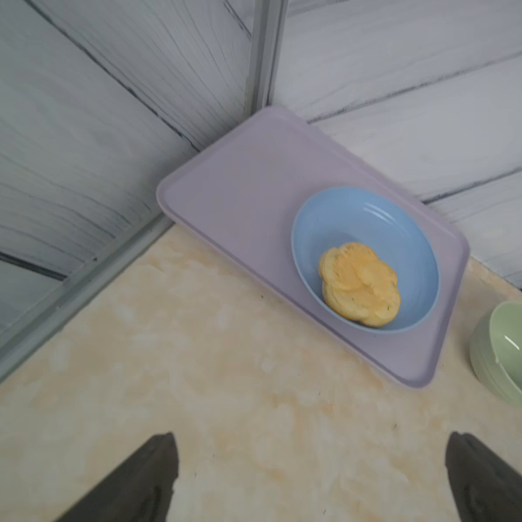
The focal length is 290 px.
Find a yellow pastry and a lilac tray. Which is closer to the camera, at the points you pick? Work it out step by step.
Yellow pastry: pixel (361, 294), depth ≈ 30.7 cm
Lilac tray: pixel (236, 194), depth ≈ 36.6 cm
Compare the depths: 30.7 < 36.6
Closer to the camera: yellow pastry
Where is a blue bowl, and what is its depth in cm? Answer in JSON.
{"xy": [343, 214], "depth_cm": 39.8}
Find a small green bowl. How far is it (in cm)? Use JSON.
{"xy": [520, 357], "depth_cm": 35.6}
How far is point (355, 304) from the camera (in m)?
0.300
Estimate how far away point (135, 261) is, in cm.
30.3
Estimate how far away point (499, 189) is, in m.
0.388
